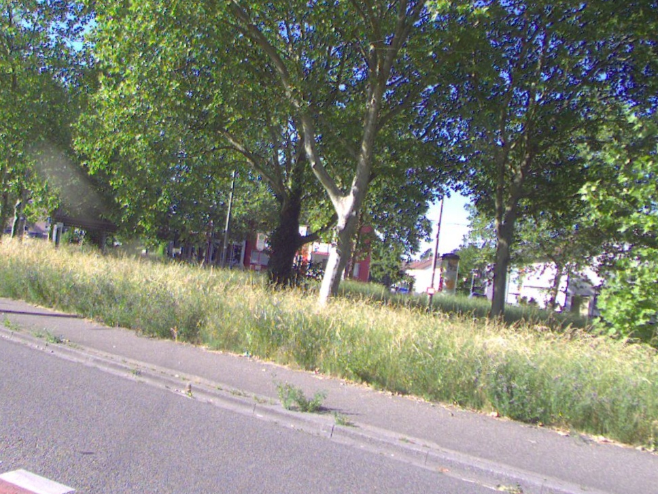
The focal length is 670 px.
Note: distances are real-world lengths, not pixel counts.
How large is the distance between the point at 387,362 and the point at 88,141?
2172cm

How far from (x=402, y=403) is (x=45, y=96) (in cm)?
2186

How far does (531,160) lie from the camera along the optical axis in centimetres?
3076

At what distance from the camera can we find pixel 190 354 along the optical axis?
33.4ft

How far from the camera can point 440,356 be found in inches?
395

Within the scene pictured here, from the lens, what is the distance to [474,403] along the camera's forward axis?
8.82m

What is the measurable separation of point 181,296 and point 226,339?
2.14m

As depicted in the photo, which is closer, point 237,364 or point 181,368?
point 181,368

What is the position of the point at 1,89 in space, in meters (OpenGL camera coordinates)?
(-13.18, 6.15, -25.51)

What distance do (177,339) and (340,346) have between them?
3.21 meters

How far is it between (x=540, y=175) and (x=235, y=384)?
30.7 m

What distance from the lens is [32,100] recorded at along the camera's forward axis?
25.4 m

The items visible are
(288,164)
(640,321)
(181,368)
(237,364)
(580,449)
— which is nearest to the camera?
(580,449)

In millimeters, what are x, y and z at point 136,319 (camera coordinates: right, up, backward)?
(-3558, -1295, -11993)

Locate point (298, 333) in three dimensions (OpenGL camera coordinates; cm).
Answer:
(-51, -133, -1070)

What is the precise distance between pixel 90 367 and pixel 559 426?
592cm

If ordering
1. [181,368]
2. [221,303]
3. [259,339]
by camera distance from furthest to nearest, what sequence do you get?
[221,303]
[259,339]
[181,368]

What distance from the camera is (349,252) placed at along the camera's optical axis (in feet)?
69.7

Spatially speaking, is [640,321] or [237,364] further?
[640,321]

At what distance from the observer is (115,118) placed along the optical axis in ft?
54.4

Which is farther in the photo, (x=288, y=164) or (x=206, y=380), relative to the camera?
(x=288, y=164)

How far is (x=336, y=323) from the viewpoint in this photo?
1004cm

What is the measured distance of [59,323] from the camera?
11.6m
